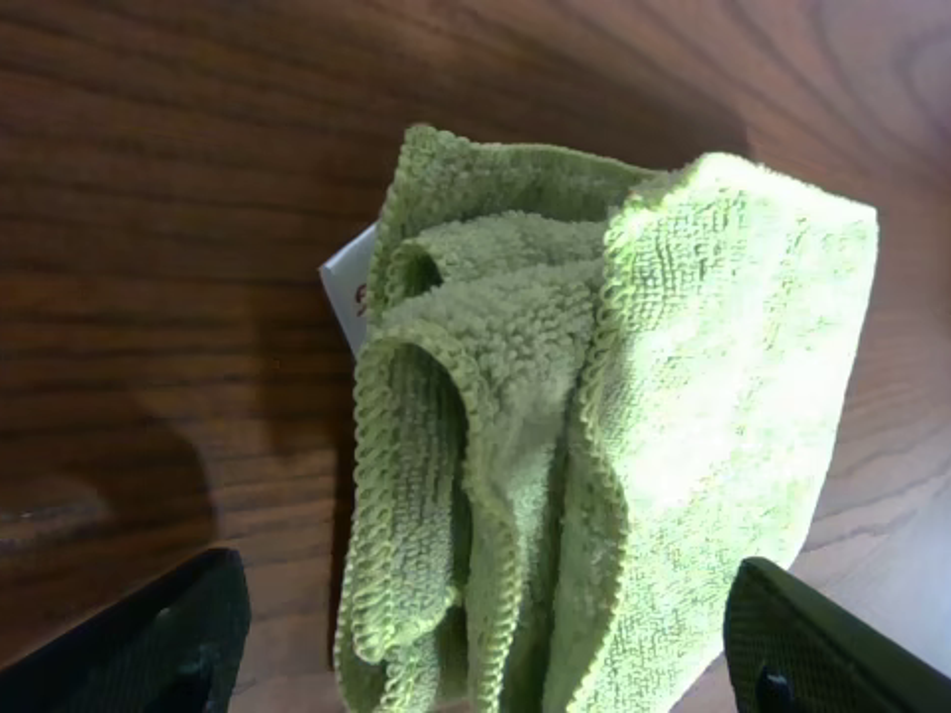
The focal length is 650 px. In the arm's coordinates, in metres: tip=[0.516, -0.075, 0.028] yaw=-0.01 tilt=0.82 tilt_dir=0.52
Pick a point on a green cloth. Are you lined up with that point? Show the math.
Green cloth: at (607, 355)
Spot straight below the gripper: (452, 574)
Offset right in the image ~ 0.016 m
Offset up in the image ~ 0.034 m
Image right, in the arm's axes = (cos(yaw), sin(yaw)) = (cos(-0.01), sin(-0.01)) = (1.000, -0.010)
Image up, in the arm's axes = (-sin(yaw), cos(yaw)) = (0.010, 1.000)
Move = offset right * image right + offset up * image up = 0.016 * (1.000, -0.010) + 0.034 * (0.010, 1.000) = (0.016, 0.034) m
Goal = tip + move = (0.516, -0.075) + (0.016, 0.034) = (0.532, -0.041) m
Length of the move = sqrt(0.016**2 + 0.034**2) = 0.038 m
Lined up (within 0.02 m)? 0.038 >= 0.02, so no
